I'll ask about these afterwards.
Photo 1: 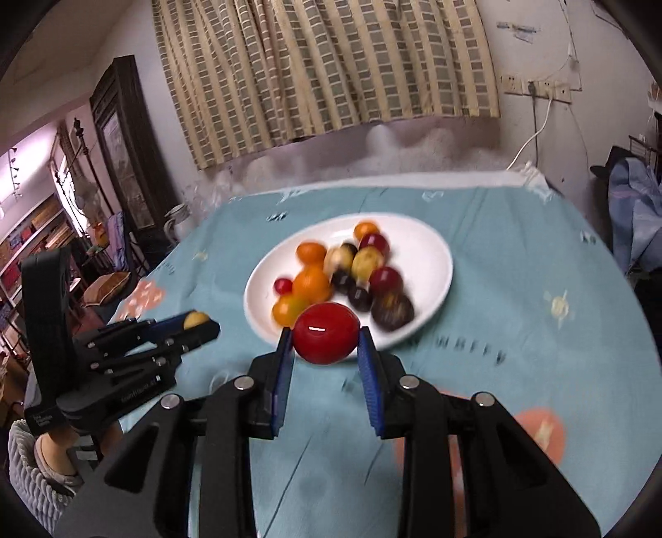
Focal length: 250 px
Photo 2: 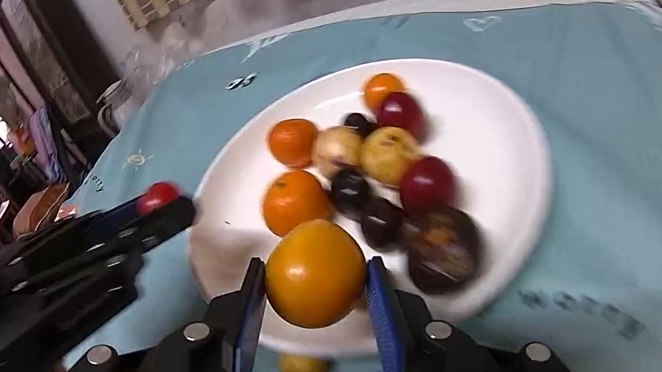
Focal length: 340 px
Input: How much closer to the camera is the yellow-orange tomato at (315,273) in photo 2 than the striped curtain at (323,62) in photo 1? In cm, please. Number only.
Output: 57
